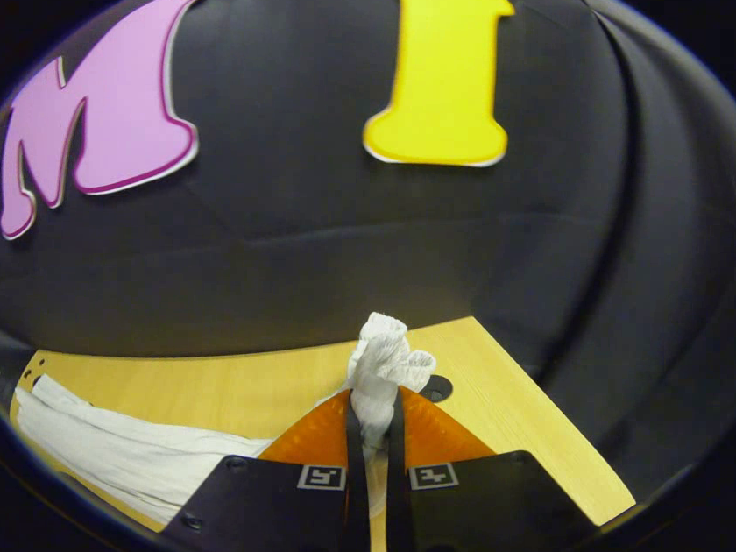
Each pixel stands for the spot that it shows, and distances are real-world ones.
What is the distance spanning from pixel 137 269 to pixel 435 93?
1.275ft

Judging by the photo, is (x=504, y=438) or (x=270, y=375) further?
(x=270, y=375)

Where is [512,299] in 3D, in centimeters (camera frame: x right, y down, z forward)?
(25.8, 4.9, 45.4)

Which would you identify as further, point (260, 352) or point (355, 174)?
point (260, 352)

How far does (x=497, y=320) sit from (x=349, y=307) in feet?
0.953

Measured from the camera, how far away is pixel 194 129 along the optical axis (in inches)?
7.04

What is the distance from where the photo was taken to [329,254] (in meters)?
0.308

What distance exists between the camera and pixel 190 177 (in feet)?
0.677

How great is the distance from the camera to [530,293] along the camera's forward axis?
440mm

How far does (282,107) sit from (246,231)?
0.142 meters

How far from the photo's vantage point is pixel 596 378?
1.228 feet

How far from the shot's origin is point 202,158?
0.200 meters

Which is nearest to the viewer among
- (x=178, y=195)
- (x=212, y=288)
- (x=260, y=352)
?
(x=178, y=195)

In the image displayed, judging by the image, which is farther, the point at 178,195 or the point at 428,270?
the point at 428,270

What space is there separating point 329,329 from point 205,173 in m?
0.284

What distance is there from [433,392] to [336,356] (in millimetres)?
156

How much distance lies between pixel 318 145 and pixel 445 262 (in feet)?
0.766

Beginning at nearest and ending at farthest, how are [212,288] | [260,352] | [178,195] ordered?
[178,195] < [212,288] < [260,352]

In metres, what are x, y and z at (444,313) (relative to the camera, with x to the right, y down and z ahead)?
(0.123, 0.069, 0.436)

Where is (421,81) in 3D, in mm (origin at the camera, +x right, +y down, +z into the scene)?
(51, -210, 204)

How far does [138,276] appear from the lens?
248 mm

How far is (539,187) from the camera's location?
319mm

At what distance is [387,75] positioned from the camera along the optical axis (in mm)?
195
